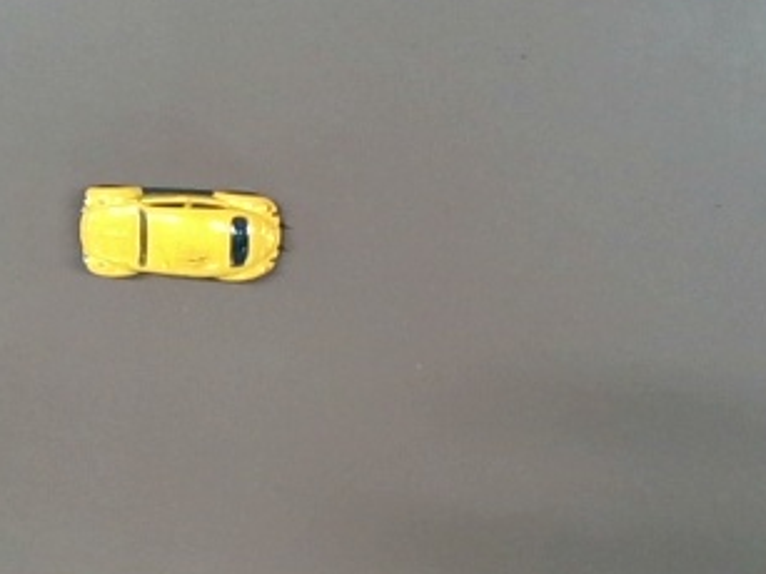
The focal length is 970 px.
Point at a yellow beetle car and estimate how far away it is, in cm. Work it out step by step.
Pixel: (138, 230)
Edges: (80, 229), (279, 238)
Span in pixels = √((279 − 80)² + (238 − 229)²) = 199 px
True span ≈ 10.4 cm
Depth = focal length × true span ÷ span in pixels = 970 × 10.4 ÷ 199 = 50.7 cm
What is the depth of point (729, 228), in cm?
50.2
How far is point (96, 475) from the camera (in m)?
0.57
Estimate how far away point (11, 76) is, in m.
0.51
